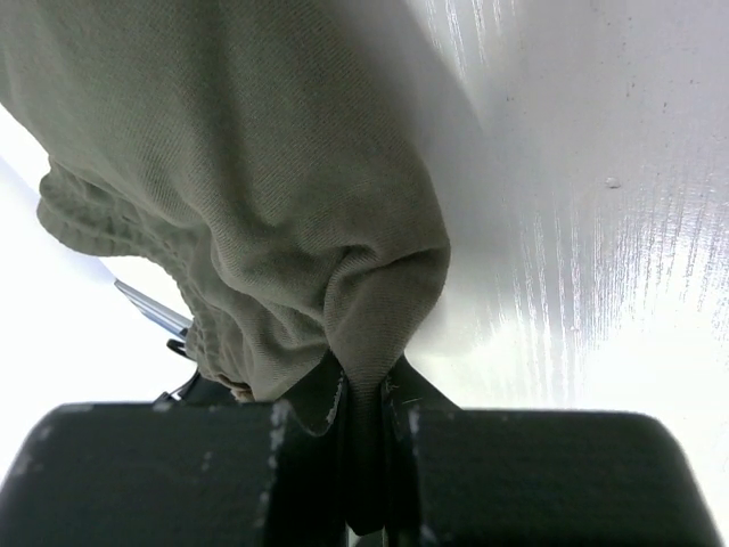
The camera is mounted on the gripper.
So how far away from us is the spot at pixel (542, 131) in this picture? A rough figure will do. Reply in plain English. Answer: The spot at pixel (542, 131) appears at a camera distance of 11 cm.
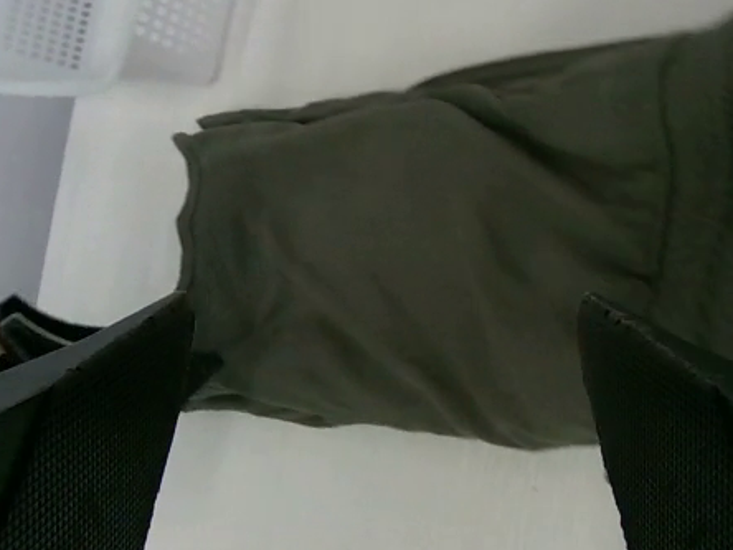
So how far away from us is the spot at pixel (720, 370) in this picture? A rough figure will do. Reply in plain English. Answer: The spot at pixel (720, 370) appears at a camera distance of 9 cm.
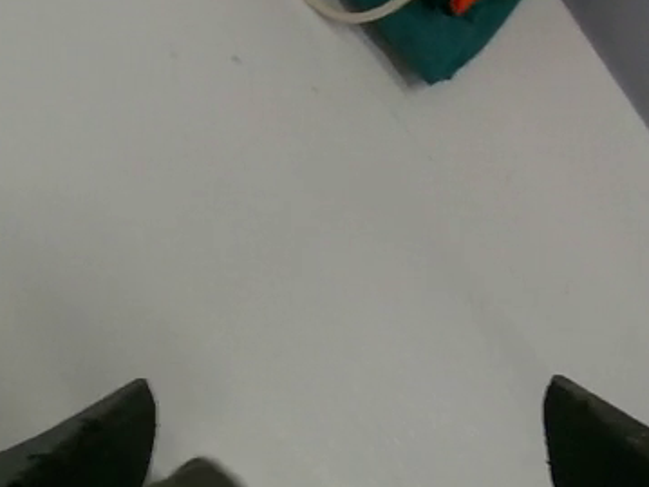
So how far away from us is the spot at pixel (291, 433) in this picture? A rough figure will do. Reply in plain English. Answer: The spot at pixel (291, 433) appears at a camera distance of 33 cm.
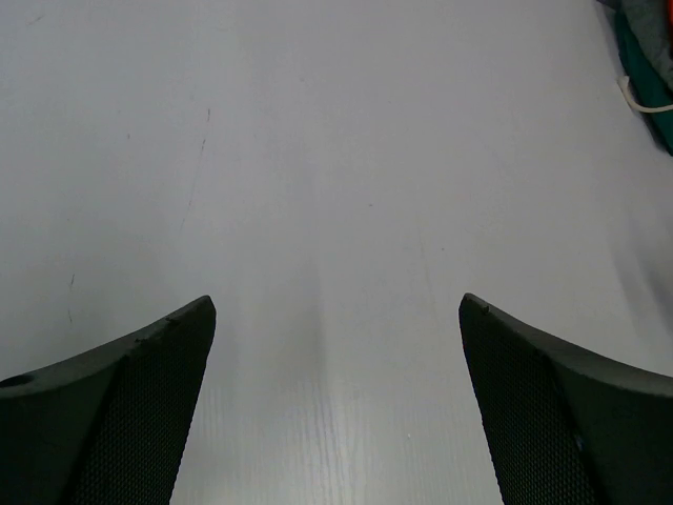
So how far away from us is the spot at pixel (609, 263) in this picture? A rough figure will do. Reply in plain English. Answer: The spot at pixel (609, 263) appears at a camera distance of 42 cm.
